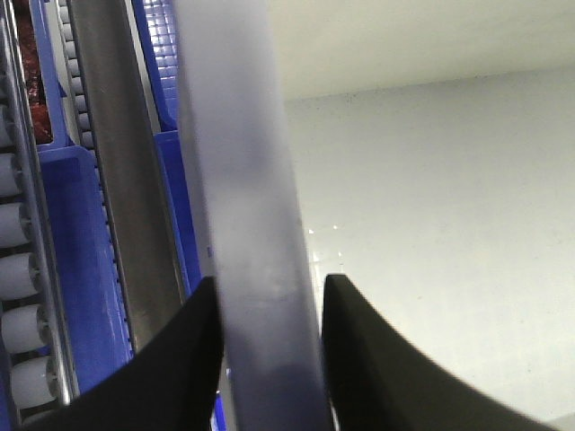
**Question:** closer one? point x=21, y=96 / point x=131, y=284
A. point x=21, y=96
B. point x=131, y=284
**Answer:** B

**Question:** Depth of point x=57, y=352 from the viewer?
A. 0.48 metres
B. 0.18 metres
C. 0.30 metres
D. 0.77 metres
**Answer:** C

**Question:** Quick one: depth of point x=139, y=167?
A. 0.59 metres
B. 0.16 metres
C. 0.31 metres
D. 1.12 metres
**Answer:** C

